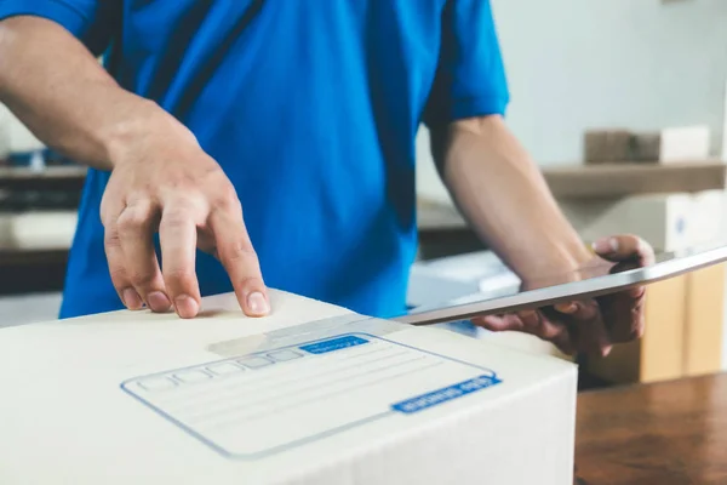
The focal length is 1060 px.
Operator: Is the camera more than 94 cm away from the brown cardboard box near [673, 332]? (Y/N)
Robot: Y
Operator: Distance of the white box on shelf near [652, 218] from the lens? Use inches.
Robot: The depth is 68.1 in.
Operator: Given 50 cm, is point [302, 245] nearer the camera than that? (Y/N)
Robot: N
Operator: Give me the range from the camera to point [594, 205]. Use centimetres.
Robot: Approximately 180.0 cm.
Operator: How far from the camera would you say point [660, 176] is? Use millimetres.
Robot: Roughly 1747 mm.
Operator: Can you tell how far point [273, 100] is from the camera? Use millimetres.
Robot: The camera is 978 mm from point [273, 100].
